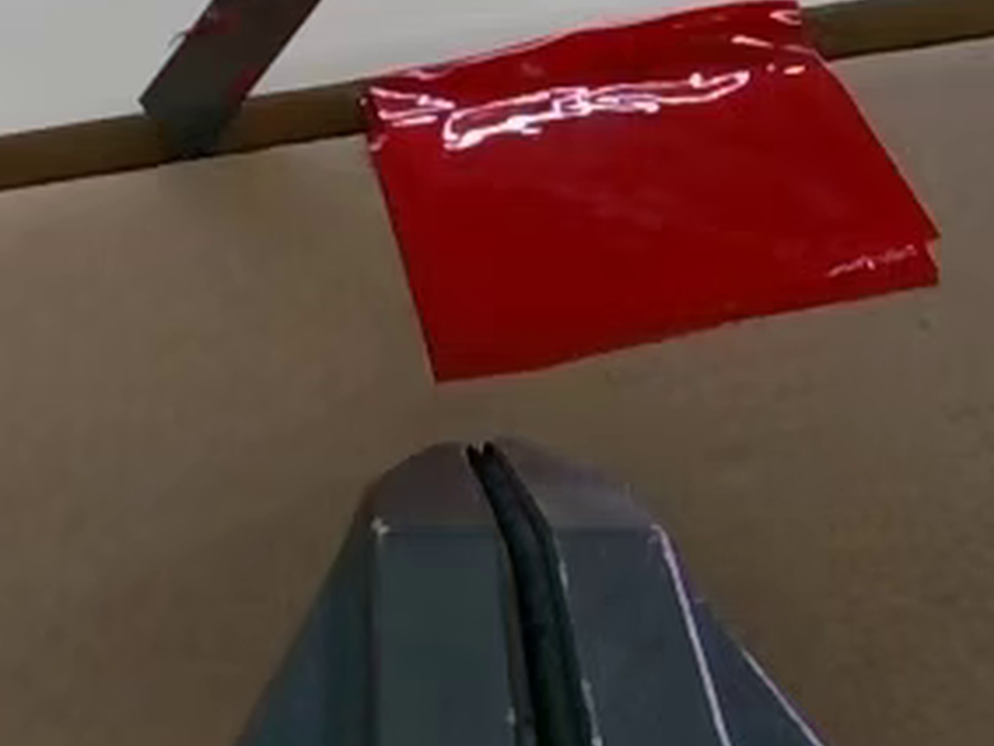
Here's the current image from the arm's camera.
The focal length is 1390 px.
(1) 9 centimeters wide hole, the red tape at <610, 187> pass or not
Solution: yes
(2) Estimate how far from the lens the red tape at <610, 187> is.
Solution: ~12.5 centimeters
